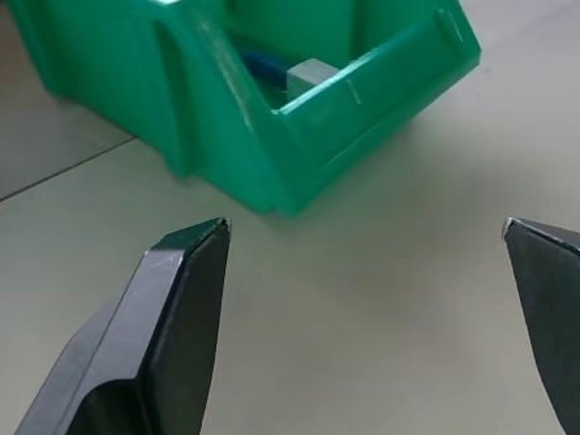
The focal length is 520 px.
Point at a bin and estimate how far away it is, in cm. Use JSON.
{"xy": [171, 25], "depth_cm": 14.8}
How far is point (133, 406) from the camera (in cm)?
6.1
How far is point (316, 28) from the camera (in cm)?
24.8
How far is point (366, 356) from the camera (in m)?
0.152
